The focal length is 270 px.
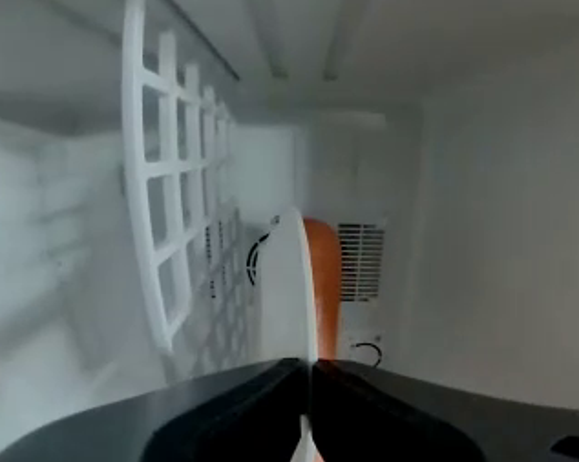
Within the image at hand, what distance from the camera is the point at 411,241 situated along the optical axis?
31.4 cm

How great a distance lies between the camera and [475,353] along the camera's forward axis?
204 millimetres

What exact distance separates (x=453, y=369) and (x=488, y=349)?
0.183 ft

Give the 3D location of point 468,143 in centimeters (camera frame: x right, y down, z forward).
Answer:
(16.9, -8.3, 22.5)

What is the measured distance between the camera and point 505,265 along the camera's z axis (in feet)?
0.595

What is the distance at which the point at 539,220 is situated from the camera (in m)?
0.150

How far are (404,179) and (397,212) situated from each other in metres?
0.039

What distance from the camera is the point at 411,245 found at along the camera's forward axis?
0.315 metres

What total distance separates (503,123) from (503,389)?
21.4 centimetres

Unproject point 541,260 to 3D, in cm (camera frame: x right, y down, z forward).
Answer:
(17.1, 2.1, 14.7)

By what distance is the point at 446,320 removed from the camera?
252 millimetres

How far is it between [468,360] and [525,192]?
15.5 centimetres

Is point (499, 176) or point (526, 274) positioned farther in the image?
point (499, 176)

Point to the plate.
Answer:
(284, 294)

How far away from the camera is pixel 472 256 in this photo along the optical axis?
0.221 metres

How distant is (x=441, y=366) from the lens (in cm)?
25.0

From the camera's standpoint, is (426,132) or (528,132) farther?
(426,132)

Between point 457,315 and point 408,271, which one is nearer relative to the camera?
point 457,315
